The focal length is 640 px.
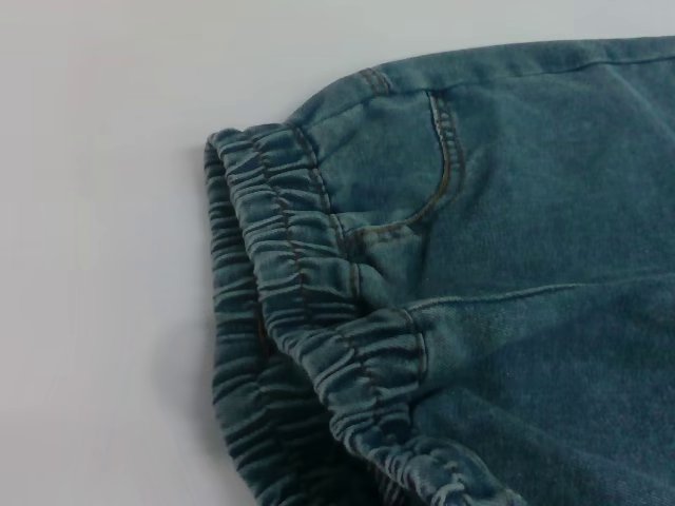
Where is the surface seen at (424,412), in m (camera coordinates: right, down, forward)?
(0.036, 0.061, 0.248)

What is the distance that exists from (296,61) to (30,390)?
0.674ft

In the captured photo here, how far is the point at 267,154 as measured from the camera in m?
0.29

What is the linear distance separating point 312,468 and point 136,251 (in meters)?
0.12

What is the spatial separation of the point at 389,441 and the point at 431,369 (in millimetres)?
35

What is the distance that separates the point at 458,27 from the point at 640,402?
0.23 metres

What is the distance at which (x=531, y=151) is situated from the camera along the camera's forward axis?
0.32 m

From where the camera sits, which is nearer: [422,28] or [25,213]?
[25,213]

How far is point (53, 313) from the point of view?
0.26 metres

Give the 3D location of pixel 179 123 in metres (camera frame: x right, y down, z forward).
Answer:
(-0.072, -0.063, 0.309)

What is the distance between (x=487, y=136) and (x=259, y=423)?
0.18m

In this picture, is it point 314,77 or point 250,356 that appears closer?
point 250,356

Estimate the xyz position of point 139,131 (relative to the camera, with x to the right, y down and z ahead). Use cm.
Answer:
(-9.0, -5.9, 30.4)

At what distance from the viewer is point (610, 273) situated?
0.29 metres

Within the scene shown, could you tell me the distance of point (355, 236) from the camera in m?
0.28

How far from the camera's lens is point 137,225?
27.9 cm

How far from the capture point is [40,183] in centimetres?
28.3

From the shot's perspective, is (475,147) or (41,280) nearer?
(41,280)

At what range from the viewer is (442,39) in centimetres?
36.4

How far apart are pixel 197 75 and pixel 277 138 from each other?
0.07 metres

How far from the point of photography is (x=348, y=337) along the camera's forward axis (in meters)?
0.24
